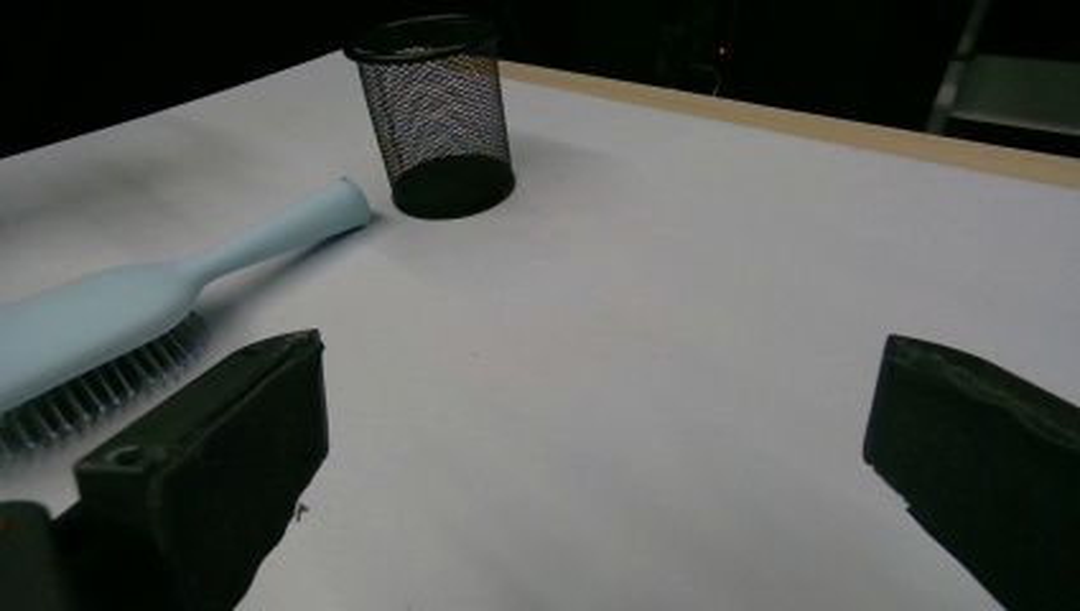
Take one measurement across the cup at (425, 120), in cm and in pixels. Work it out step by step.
Actual span ≈ 7.6 cm
Opposite edges: (378, 136), (501, 95)
Span in the image = √((501 − 378)² + (136 − 95)²) = 130 px
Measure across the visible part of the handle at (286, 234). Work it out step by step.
Actual span ≈ 10.3 cm
Opposite edges: (197, 279), (363, 196)
Span in the image = √((363 − 197)² + (279 − 196)²) = 186 px
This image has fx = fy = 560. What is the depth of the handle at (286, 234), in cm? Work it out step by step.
Distance = focal length × actual span / span in the image = 560 × 10.3 / 186 = 31.0 cm
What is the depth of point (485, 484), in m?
0.198
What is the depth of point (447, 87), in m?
0.300
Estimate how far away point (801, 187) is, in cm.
33.2
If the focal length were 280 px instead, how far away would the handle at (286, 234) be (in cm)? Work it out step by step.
Distance = focal length × actual span / span in the image = 280 × 10.3 / 186 = 15.5 cm
